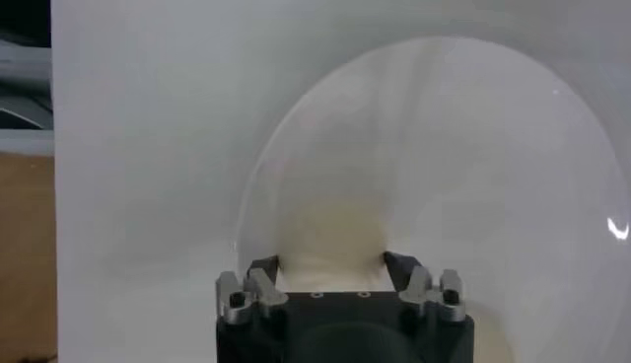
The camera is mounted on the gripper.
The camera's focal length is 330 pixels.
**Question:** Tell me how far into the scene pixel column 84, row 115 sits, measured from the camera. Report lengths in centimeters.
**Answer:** 23.0 centimetres.

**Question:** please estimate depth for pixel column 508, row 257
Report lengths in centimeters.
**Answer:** The camera is 27.6 centimetres from pixel column 508, row 257.

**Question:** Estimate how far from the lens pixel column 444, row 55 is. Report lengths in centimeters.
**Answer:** Its depth is about 25.3 centimetres.

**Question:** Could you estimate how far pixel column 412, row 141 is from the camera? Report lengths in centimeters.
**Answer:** I'd estimate 25.5 centimetres.

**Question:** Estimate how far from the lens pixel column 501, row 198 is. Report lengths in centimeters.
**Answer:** I'd estimate 27.0 centimetres.

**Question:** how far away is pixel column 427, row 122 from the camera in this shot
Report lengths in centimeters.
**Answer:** Somewhere near 25.5 centimetres.

